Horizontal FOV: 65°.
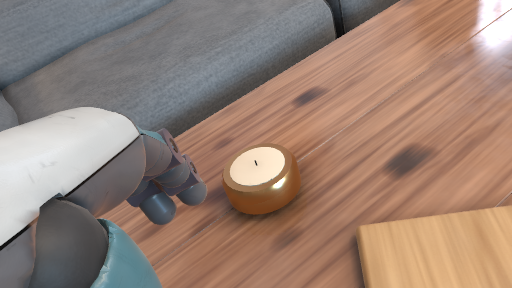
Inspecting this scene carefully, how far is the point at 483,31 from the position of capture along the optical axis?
770 mm

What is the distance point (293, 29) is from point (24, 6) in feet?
2.76

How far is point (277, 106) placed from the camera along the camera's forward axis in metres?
0.76

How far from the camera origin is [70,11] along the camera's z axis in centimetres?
127.6

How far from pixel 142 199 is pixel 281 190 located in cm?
30.3

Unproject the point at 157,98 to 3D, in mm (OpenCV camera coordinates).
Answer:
(-229, -106, 939)

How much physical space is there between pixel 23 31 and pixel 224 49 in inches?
26.69

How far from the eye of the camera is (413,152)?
56.9cm

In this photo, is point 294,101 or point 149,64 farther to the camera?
point 149,64

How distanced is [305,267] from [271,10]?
0.82 meters

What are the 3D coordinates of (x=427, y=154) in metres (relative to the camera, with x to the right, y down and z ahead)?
(0.238, 0.015, 0.559)

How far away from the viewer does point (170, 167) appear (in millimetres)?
212

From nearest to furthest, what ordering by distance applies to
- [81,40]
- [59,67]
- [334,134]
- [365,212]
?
[365,212], [334,134], [59,67], [81,40]

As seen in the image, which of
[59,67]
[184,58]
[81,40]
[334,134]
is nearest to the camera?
[334,134]

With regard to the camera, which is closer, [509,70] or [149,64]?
[509,70]

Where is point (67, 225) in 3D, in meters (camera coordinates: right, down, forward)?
(-0.041, 0.018, 0.088)

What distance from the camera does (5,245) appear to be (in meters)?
0.07

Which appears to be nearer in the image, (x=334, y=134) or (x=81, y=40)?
(x=334, y=134)

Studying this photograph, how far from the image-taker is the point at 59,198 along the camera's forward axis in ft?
0.33

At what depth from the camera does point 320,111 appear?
71.0 cm

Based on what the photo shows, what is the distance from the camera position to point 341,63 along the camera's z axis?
82.3 cm

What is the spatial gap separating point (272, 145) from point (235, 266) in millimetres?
183

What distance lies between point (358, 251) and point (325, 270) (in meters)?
0.04
